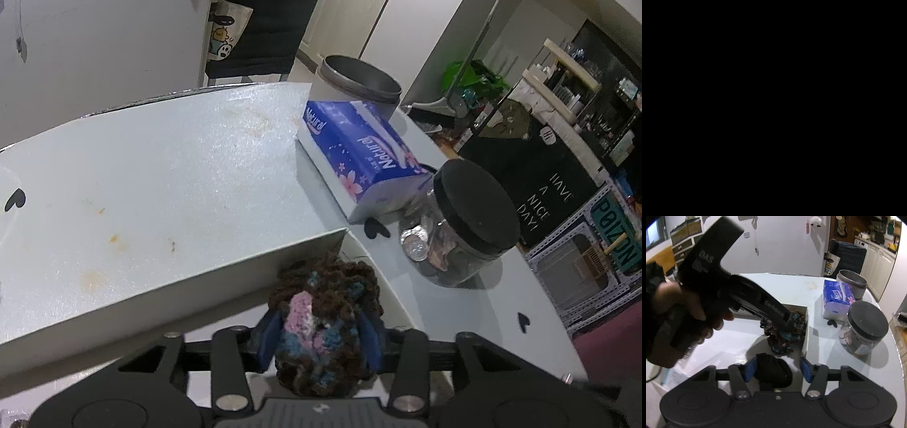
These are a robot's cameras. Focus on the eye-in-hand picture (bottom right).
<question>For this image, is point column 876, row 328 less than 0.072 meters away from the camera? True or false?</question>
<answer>false</answer>
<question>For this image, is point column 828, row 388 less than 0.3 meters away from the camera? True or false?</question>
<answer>true</answer>
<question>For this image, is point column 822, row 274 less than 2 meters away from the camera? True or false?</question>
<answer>true</answer>
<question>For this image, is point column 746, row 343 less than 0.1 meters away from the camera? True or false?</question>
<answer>false</answer>
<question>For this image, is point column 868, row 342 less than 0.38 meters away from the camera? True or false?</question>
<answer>true</answer>
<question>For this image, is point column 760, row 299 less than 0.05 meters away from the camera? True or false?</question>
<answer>false</answer>
